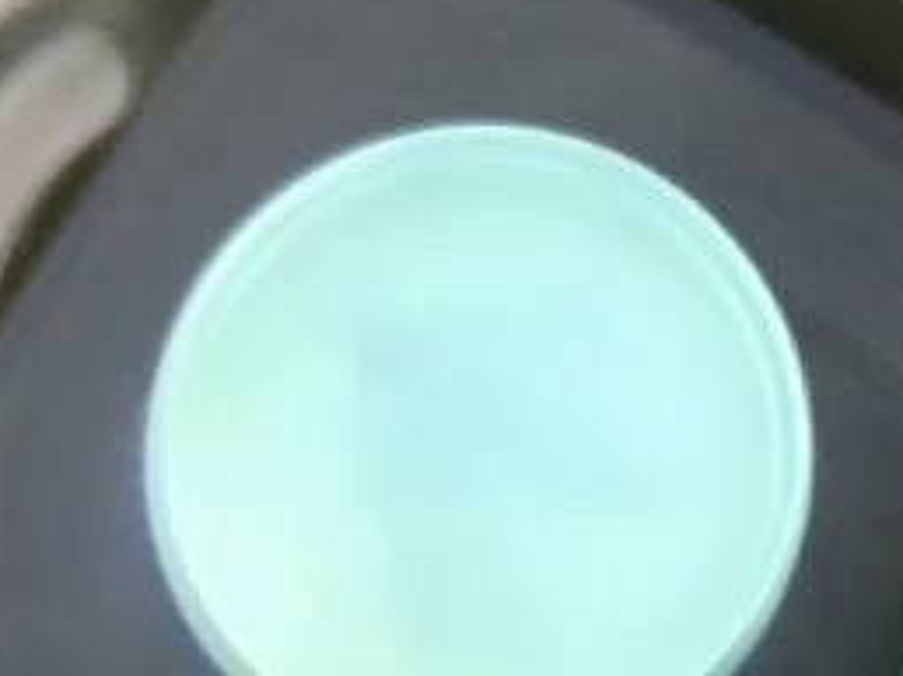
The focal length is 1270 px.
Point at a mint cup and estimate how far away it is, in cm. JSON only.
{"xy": [481, 415], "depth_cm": 23.8}
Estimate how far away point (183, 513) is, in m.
0.208
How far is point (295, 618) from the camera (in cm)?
21.3
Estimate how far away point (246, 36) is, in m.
0.268
